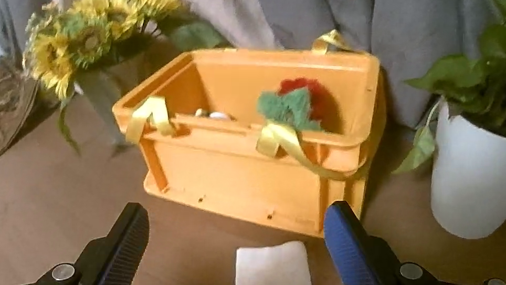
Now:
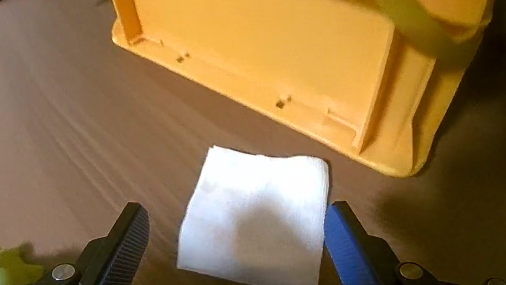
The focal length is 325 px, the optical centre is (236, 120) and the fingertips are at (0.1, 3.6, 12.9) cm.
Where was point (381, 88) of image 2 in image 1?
[321, 200]
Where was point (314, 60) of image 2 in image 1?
[284, 193]
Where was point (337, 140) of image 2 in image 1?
[305, 229]
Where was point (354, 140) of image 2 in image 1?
[314, 226]
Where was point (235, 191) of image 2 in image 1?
[258, 268]
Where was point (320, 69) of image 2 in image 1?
[288, 196]
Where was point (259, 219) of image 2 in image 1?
[275, 277]
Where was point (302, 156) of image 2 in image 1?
[288, 241]
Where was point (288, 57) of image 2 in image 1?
[269, 192]
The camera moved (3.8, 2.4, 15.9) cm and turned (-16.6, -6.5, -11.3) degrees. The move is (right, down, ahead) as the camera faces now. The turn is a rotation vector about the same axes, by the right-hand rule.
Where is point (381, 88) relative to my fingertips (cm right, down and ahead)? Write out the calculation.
Match in image 1: (321, 200)
Lens distortion: too large to triangulate
Estimated depth: about 14.8 cm
Right of the camera: about 7.1 cm
Down from the camera: about -1.6 cm
From the fingertips = (right, down, depth) - fingertips = (7.1, -1.6, 14.8) - (0.1, 3.6, 12.9) = (7.0, -5.2, 1.9) cm
Would closing now pinch that exact spot? no
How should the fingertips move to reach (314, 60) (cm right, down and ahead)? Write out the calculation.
Match in image 1: (284, 193)
Lens distortion: too large to triangulate
Estimated depth: about 17.5 cm
Right of the camera = (x - centre x) * depth / focal length = (314 - 236) * 17.5 / 325 = 4.2 cm
Down from the camera = (y - centre y) * depth / focal length = (60 - 120) * 17.5 / 325 = -3.2 cm
From the fingertips = (right, down, depth) - fingertips = (4.2, -3.2, 17.5) - (0.1, 3.6, 12.9) = (4.1, -6.8, 4.6) cm
Would closing now pinch that exact spot? no
